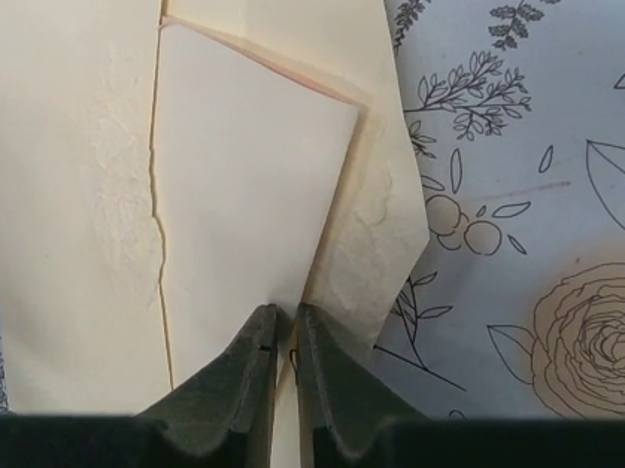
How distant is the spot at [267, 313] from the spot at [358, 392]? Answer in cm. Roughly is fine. Around 6 cm.
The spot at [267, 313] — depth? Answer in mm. The depth is 146 mm.
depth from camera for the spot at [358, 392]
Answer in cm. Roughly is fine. 9 cm, roughly.
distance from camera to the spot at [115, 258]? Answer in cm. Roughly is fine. That's 19 cm.
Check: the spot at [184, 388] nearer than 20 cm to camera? Yep
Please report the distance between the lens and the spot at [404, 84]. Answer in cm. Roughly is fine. It's 13 cm away.
